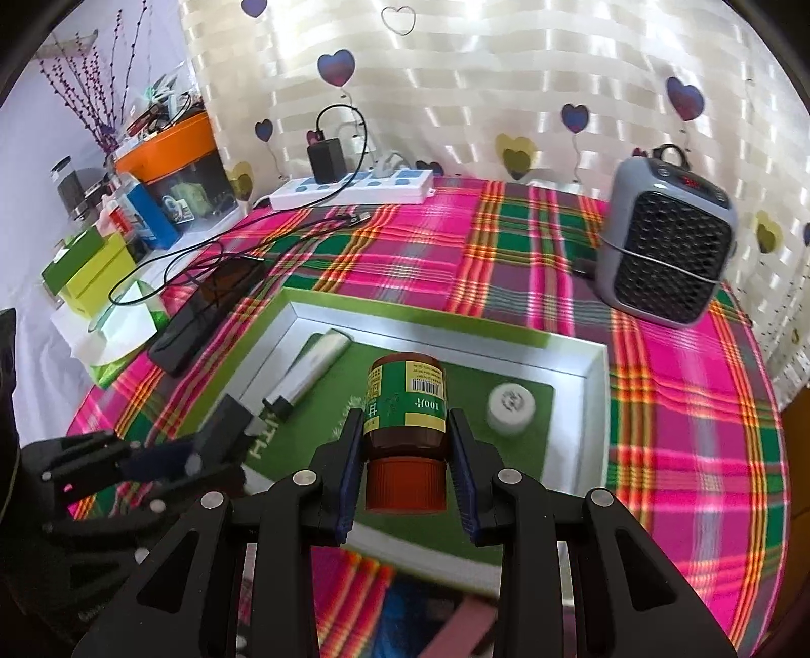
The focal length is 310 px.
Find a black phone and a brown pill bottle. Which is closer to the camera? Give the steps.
Black phone: at (187, 334), depth ≈ 25.9 cm
Brown pill bottle: at (406, 446), depth ≈ 9.3 cm
Comparison: 9.3 < 25.9
Closer: brown pill bottle
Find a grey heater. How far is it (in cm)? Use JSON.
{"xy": [656, 247], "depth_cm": 16.1}
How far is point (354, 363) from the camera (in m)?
0.219
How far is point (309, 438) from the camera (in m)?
0.185
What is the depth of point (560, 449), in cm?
15.8
